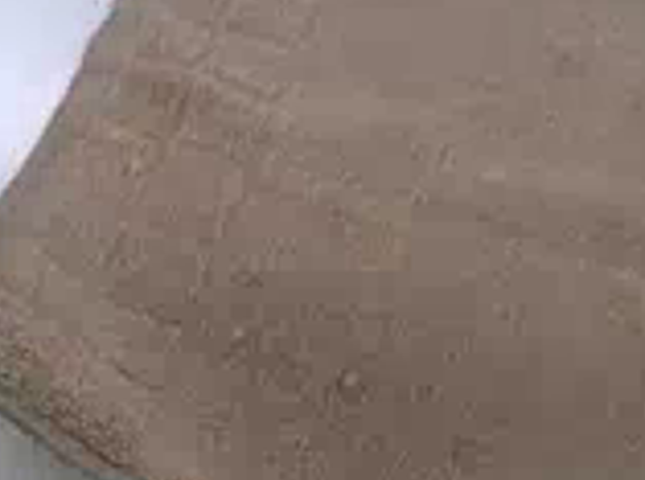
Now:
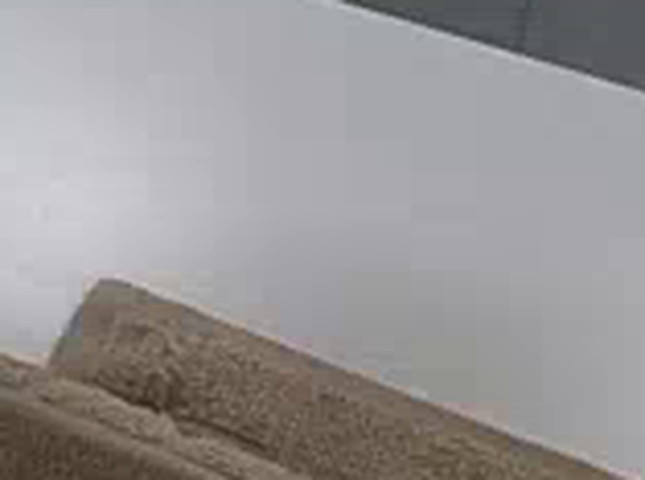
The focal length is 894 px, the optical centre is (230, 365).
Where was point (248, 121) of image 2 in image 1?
out of view
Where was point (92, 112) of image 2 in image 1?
out of view
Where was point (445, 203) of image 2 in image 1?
out of view
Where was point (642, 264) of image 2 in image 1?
out of view
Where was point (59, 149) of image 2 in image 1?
out of view
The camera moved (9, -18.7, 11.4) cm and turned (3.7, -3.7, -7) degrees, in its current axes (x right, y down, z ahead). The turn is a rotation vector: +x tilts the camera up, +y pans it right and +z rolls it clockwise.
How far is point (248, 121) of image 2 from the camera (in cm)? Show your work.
In image 1: out of view, so can't triangulate
Depth ≈ 31.4 cm
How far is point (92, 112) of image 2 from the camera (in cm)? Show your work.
In image 1: out of view, so can't triangulate
Depth ≈ 31.1 cm
